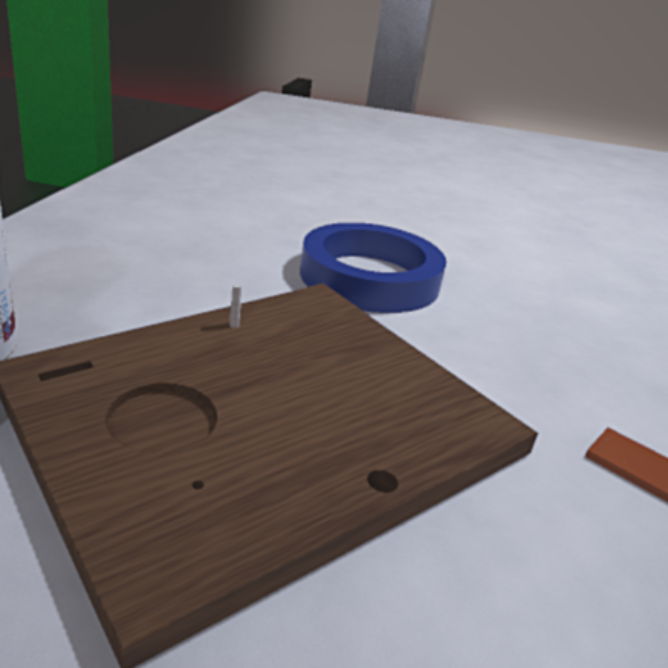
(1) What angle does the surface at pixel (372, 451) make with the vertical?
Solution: 90°
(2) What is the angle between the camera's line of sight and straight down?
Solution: 59°
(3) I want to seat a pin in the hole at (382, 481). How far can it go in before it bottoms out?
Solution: 1.0 cm
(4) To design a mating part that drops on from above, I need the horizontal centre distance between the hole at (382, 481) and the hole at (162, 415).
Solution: 10.4 cm
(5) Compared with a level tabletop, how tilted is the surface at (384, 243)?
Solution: 90°
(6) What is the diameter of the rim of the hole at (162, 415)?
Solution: 5.1 cm
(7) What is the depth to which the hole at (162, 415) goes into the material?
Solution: 0.6 cm
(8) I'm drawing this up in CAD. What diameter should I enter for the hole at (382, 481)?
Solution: 1.3 cm
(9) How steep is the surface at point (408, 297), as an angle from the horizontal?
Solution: 90°
